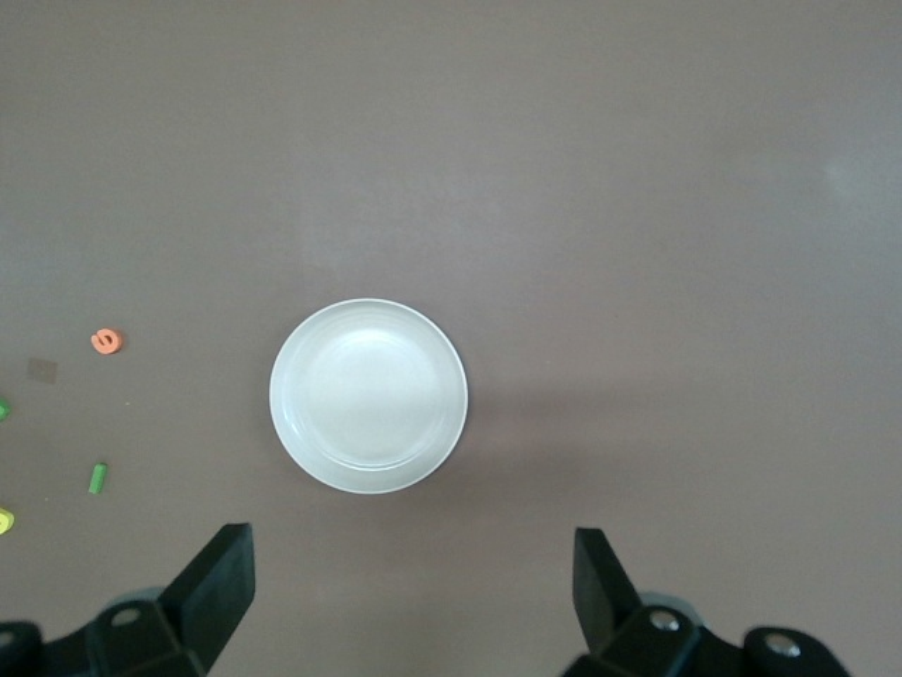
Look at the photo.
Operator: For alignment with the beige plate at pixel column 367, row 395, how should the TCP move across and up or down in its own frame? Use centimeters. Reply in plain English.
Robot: To line the gripper up with the beige plate at pixel column 367, row 395 in its own frame, it should move 7.6 cm to the left and 4.3 cm down.
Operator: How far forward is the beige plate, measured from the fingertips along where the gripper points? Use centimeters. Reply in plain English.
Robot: Ignoring sideways offset, the beige plate is ahead of the fingertips along the approach axis by 40.0 cm.
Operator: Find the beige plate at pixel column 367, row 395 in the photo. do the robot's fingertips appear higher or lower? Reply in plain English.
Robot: The robot's fingertips are lower in the photo.
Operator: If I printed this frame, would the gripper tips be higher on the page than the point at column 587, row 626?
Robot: Yes.
